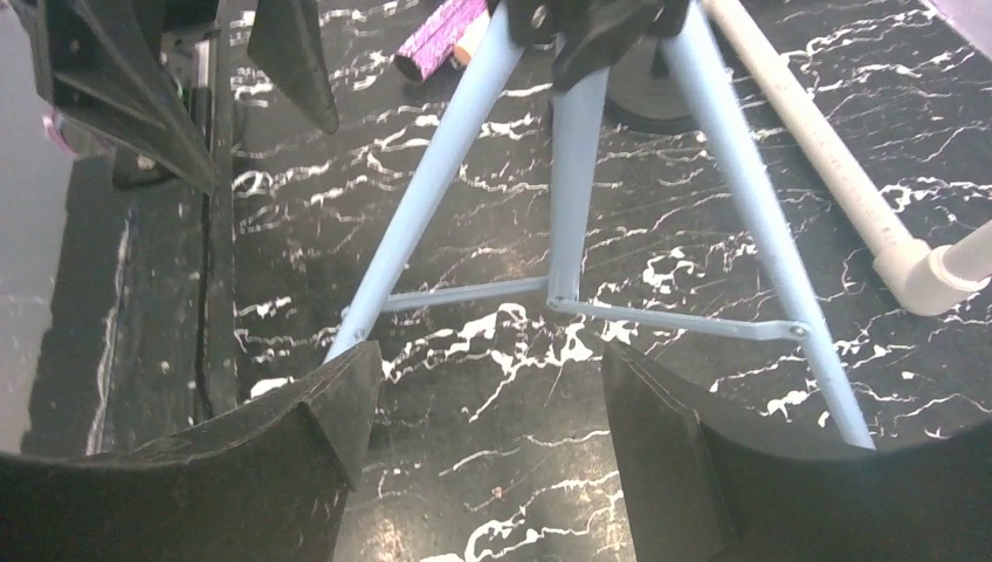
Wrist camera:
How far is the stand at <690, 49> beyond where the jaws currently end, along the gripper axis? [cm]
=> 6.8
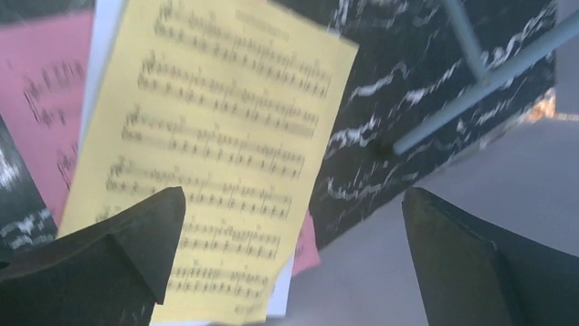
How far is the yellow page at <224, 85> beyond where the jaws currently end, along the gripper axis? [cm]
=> 17.1
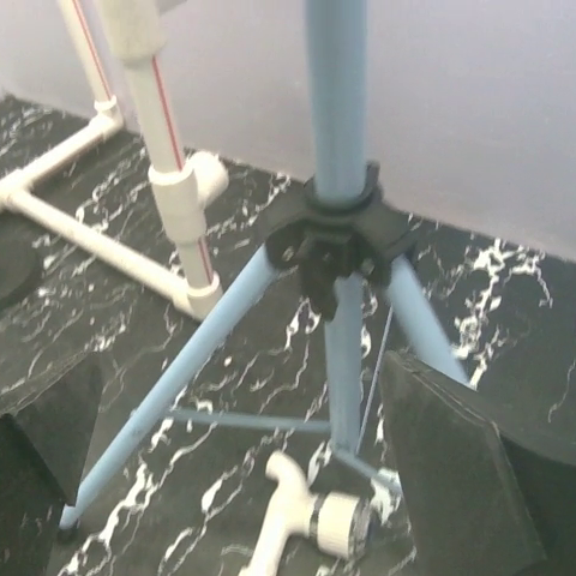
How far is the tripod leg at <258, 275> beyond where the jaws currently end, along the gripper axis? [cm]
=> 6.5
